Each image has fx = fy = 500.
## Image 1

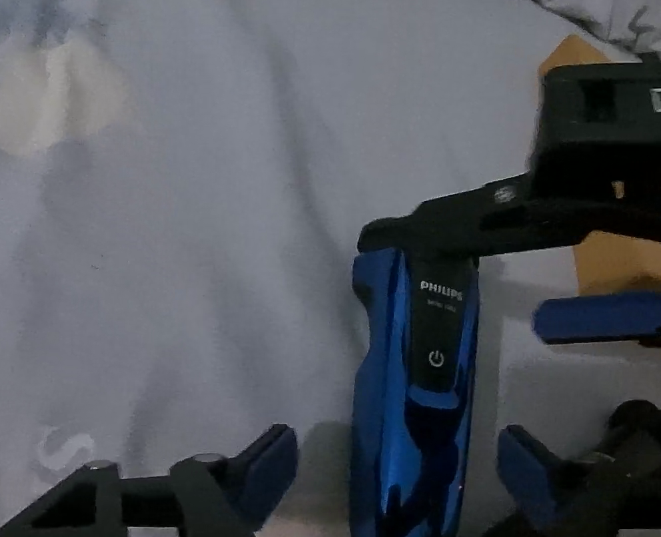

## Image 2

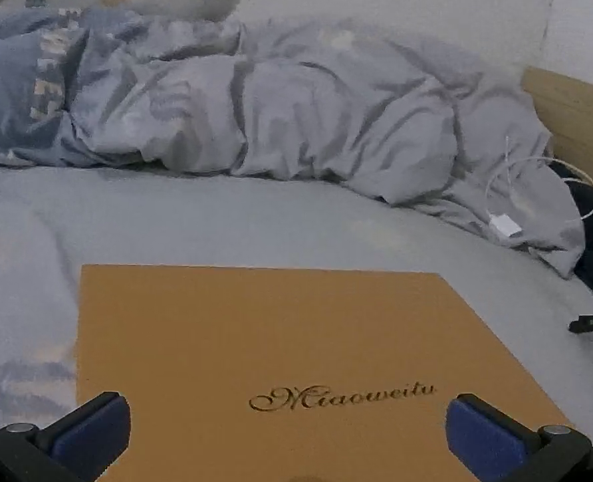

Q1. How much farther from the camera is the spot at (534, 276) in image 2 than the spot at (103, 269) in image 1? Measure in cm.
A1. 60

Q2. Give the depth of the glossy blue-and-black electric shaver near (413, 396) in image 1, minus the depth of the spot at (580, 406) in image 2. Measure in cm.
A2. -31

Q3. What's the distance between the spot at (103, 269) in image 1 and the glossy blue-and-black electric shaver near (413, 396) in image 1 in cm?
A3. 12

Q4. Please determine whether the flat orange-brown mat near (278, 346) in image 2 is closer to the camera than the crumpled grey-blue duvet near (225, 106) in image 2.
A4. yes

